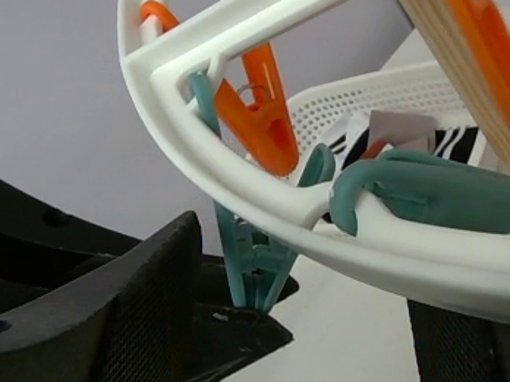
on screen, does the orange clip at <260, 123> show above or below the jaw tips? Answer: Above.
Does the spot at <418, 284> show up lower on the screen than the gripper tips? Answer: Yes.
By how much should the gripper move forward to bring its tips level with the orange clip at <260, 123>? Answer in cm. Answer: ~1.6 cm.
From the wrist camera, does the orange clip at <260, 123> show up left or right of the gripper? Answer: Left.
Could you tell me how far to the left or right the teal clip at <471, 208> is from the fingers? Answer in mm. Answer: 30 mm to the right.
